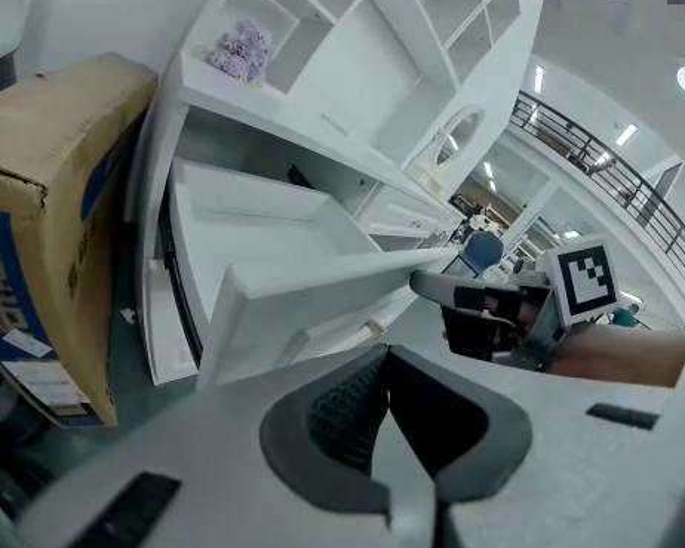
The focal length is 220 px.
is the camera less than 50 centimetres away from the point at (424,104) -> No
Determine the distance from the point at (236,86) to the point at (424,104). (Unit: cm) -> Around 100.7 centimetres.
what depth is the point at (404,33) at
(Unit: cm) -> Approximately 57.5 centimetres.
